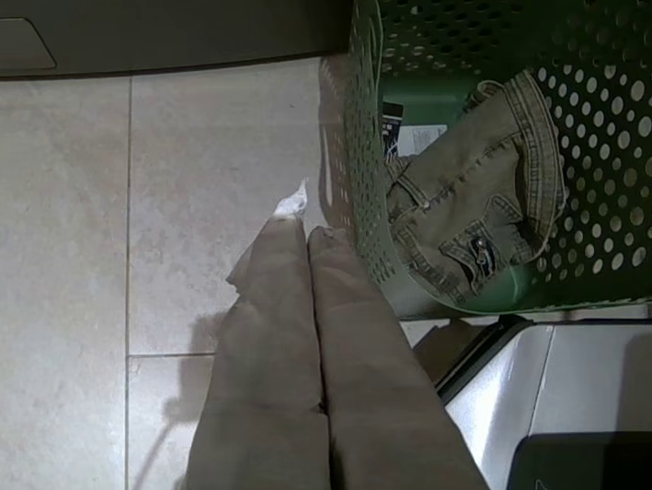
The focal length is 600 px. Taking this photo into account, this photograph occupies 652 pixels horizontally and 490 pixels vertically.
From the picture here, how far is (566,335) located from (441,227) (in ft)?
0.693

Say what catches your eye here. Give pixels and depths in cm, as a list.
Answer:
- basket (636, 180): 60.0 cm

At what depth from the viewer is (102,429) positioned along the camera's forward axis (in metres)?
0.683

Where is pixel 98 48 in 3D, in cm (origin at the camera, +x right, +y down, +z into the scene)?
(-28.3, -24.5, 72.2)

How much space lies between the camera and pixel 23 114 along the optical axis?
2.498ft

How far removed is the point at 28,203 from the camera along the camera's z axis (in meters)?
0.735

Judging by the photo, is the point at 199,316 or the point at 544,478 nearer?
the point at 544,478

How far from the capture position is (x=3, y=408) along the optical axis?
672 mm

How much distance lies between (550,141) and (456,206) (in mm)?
113

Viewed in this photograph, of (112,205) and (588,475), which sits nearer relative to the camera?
(588,475)

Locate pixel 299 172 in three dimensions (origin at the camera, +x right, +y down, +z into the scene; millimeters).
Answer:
(-37, -95, 793)

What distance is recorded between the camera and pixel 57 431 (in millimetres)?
675

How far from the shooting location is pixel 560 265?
2.337 ft

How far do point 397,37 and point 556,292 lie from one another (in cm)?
35.5

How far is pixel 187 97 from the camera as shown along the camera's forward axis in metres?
0.798

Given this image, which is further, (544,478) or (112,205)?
(112,205)

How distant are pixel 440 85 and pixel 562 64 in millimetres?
166

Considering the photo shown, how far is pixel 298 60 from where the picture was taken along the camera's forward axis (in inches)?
32.60
